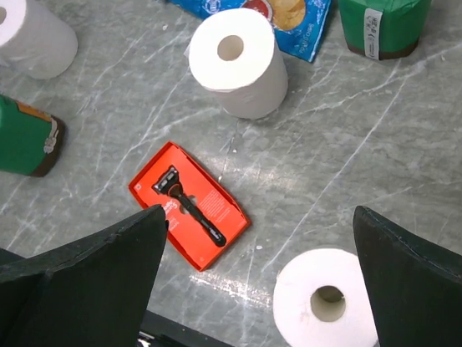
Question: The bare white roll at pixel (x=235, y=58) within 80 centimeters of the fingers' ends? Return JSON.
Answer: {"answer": true}

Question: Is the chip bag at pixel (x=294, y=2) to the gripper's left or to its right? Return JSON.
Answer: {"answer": "right"}

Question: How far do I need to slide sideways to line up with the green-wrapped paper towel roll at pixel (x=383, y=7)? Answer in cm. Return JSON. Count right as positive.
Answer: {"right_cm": 12.7}

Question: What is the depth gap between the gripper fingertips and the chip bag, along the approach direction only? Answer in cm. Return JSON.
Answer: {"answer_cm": 41.8}

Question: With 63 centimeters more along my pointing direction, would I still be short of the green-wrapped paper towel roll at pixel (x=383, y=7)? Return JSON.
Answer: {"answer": false}

